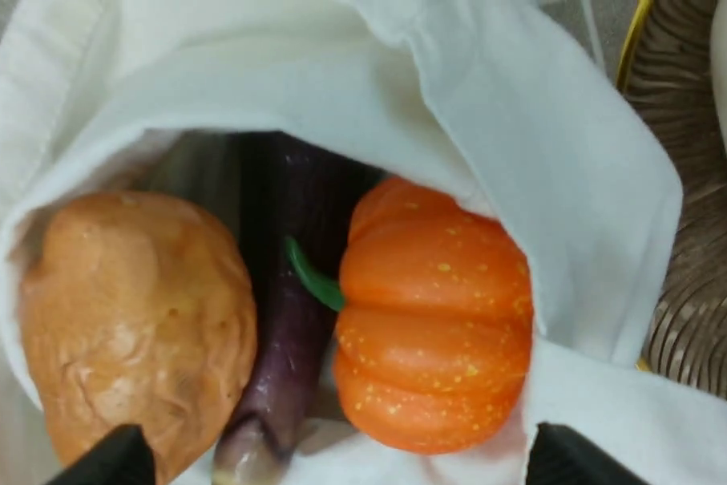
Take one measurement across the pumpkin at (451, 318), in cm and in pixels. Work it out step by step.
True size ≈ 5.0 cm
Edge pixels: (340, 310), (532, 325)
Size in the image = sqrt((532 - 340)^2 + (325 - 310)^2) = 193 px
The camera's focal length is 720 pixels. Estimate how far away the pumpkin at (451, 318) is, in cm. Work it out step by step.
Distance from the camera = focal length * true size / size in the image = 720 * 5.0 / 193 = 18.7 cm
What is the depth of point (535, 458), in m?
0.111
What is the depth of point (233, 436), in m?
0.222
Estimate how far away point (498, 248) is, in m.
0.166
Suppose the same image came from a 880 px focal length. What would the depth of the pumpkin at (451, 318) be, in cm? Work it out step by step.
Distance from the camera = focal length * true size / size in the image = 880 * 5.0 / 193 = 22.8 cm
